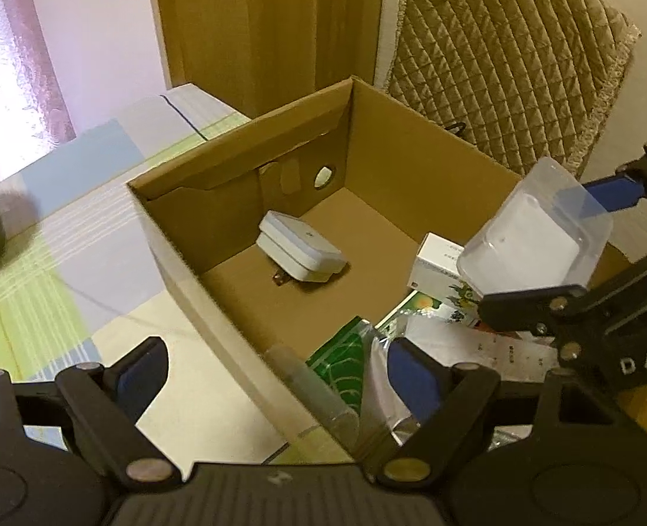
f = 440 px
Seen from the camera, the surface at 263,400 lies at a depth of 0.265 m.
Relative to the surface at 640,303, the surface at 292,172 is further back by 0.252 m.
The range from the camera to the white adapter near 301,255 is 0.324 m.
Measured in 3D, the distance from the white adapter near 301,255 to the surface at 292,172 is 0.081 m.
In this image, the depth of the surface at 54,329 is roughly 0.328 m.
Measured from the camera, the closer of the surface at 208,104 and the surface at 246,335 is the surface at 246,335.
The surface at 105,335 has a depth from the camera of 0.332 m.
